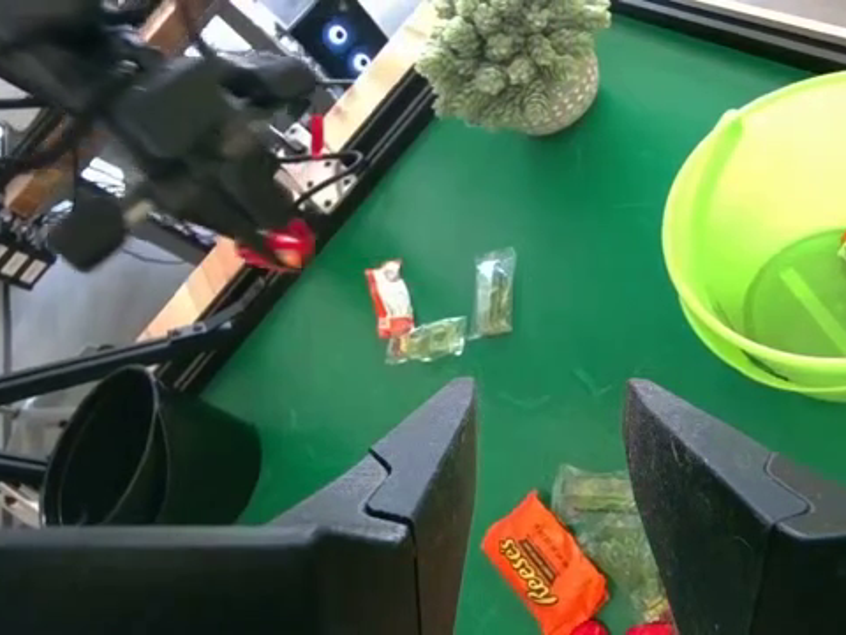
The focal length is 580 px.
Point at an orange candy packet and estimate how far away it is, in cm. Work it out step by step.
Location: (531, 547)
Edge pixels: (515, 590), (575, 544)
Apparent span = sqrt((575 - 515)**2 + (590 - 544)**2) = 76 px
Real span ~ 4.7 cm
Depth = focal length * real span / apparent span = 580 * 4.7 / 76 = 35.9 cm
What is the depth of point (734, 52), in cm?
44.9
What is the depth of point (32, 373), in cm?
53.7
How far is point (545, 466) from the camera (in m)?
0.39
